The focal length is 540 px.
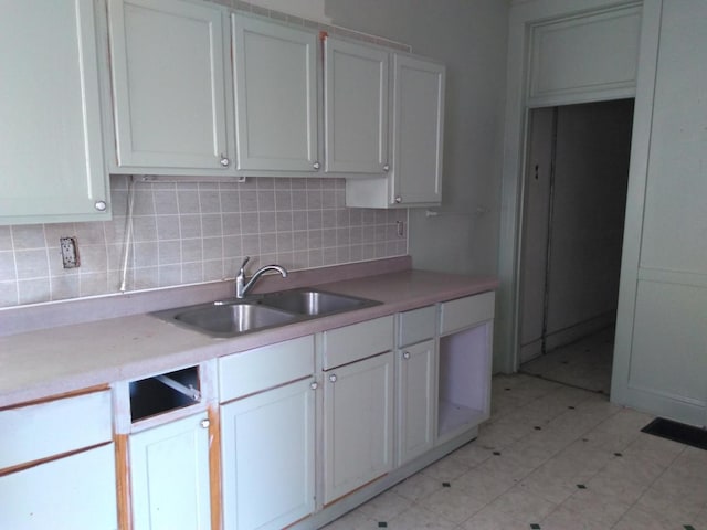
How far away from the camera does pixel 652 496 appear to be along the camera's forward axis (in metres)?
2.53

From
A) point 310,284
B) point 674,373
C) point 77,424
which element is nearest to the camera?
point 77,424

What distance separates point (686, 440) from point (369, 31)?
2.90m

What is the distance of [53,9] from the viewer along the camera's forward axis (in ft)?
5.30

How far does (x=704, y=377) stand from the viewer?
10.5ft

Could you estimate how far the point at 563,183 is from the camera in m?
4.59

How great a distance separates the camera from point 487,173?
3.89 metres

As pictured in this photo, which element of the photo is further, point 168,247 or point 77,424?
point 168,247

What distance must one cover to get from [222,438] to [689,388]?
2.86 metres

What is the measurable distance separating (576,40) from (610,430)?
252 cm

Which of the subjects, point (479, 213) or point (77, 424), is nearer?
point (77, 424)

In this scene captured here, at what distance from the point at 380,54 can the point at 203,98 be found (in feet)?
3.27

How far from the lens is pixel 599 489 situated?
2.58 metres

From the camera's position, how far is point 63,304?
78.1 inches

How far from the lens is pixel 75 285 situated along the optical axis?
6.64 feet

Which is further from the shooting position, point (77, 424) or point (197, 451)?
point (197, 451)

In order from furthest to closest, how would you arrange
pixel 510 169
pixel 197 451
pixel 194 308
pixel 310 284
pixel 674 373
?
1. pixel 510 169
2. pixel 674 373
3. pixel 310 284
4. pixel 194 308
5. pixel 197 451

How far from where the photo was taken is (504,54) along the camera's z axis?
3.88 m

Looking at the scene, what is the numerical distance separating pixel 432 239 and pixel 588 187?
2200 millimetres

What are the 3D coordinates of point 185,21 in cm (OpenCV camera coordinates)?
(-59, -85, 191)

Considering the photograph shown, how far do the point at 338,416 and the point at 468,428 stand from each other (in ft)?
3.49

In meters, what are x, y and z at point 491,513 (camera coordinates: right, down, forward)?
(0.60, 1.09, 2.39)

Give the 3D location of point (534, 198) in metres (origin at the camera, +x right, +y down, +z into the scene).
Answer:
(1.41, -0.52, 4.25)
